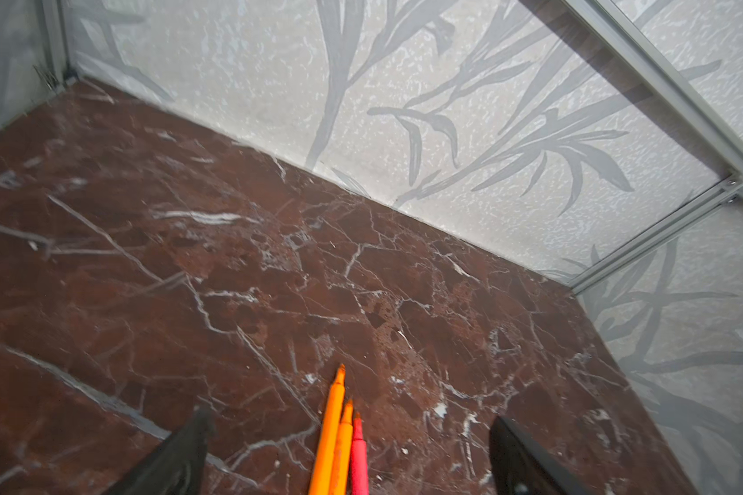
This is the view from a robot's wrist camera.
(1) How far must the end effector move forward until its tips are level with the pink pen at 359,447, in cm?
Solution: 11.9
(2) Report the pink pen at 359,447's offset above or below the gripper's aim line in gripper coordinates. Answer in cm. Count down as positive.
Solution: 18.5
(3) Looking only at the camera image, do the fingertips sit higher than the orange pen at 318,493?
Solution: Yes.
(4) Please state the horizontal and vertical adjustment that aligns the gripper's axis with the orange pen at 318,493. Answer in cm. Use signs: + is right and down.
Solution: -2.3, 17.9
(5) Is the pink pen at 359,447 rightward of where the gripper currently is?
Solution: Yes.
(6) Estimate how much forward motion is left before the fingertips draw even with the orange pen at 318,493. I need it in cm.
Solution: 7.9
